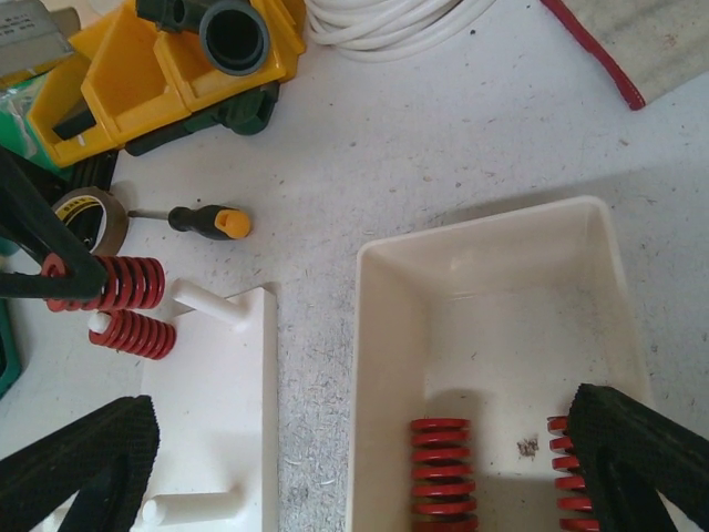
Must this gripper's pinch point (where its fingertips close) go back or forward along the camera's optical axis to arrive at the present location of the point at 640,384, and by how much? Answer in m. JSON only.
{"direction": "forward", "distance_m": 0.047}

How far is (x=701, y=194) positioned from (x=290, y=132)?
0.303 meters

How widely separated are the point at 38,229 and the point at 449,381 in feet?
0.689

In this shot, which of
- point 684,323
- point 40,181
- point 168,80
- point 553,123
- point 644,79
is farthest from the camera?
point 40,181

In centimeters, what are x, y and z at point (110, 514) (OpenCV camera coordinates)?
(-4.5, 4.7, 7.9)

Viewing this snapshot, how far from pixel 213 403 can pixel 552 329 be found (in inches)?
8.55

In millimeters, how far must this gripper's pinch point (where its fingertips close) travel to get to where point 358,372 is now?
91

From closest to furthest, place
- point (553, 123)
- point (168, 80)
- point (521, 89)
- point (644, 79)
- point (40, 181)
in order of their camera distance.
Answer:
point (644, 79)
point (553, 123)
point (521, 89)
point (168, 80)
point (40, 181)

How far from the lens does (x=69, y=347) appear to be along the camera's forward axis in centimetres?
42.0

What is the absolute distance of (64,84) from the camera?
0.545 m

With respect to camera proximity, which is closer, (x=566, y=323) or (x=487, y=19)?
(x=566, y=323)

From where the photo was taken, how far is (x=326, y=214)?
329 millimetres

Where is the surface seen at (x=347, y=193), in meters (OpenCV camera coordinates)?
(-0.003, -0.054, 0.328)

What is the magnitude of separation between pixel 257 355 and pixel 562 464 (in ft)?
0.620

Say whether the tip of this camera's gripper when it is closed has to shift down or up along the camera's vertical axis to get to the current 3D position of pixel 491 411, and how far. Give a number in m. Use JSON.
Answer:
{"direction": "down", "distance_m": 0.042}

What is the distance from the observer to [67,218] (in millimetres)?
469

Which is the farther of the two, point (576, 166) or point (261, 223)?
point (261, 223)

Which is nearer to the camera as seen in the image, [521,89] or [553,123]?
[553,123]

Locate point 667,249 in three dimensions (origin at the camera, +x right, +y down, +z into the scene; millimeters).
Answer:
(156, -7, 210)

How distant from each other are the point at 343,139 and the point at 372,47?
85mm

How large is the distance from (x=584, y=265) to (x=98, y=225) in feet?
1.538

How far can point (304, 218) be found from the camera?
0.339 m

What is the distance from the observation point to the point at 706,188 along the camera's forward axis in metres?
0.213

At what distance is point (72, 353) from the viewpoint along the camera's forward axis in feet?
1.356

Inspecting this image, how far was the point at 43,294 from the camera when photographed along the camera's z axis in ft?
0.600

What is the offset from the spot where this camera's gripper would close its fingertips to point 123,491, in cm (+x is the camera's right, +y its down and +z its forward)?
(-4.5, 1.1, -1.3)

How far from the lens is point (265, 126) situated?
0.410 metres
